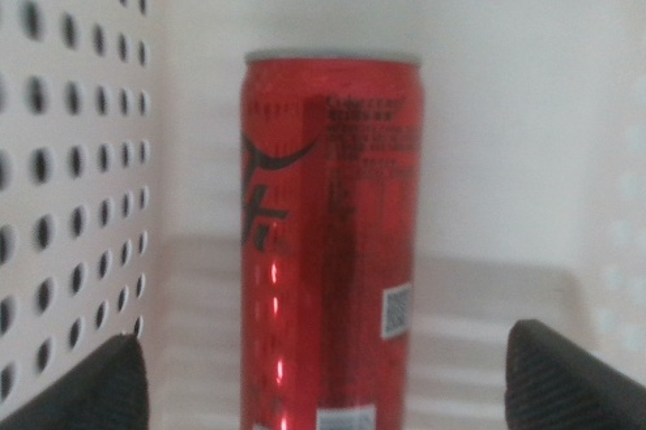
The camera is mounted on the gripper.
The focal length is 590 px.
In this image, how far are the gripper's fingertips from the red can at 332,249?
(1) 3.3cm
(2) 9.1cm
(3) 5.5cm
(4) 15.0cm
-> (3)
